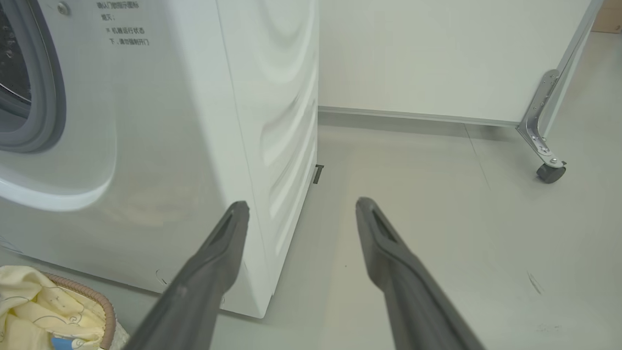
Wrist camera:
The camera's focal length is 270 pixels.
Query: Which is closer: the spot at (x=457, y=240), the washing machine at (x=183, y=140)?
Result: The washing machine at (x=183, y=140).
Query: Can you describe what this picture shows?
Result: A two-fingered gripper reaches over a pale floor beside a white front-loading washing machine, with a basket of yellow fabric at the lower left and a white panel on a caster behind.
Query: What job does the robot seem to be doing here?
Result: It may be doing laundry, though the photo doesn't show which step.
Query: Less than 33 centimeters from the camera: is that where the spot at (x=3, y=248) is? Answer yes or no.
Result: No.
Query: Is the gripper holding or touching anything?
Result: Nothing, its fingers are open and empty.
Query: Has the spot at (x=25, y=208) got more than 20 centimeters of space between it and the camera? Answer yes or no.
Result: Yes.
